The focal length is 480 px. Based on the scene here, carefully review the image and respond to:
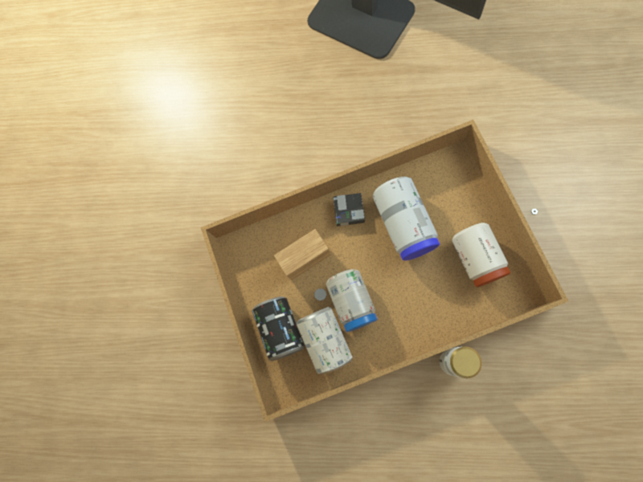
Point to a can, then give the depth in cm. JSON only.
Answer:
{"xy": [277, 328], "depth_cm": 91.0}

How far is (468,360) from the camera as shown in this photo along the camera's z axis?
0.810 m

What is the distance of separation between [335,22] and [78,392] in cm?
100.5

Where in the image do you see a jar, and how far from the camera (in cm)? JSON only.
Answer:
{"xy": [406, 218], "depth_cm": 92.4}

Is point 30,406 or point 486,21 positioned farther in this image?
point 486,21

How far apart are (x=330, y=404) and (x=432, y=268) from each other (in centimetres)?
34.2

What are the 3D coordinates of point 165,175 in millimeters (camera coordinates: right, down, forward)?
(-356, -150, 1092)

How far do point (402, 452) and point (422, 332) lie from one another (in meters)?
0.231

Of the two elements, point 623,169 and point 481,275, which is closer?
point 481,275

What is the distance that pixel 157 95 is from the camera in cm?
114.4

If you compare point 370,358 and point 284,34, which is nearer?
point 370,358

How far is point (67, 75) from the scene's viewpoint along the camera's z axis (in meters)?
1.181

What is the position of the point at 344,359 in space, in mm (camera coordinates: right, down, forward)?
(43, 222, 891)

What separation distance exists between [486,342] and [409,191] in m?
0.335

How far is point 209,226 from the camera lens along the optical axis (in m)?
0.973

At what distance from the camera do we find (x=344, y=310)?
914mm

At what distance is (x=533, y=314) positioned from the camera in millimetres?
874

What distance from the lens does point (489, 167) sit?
96.6 cm

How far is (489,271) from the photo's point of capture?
89.9cm
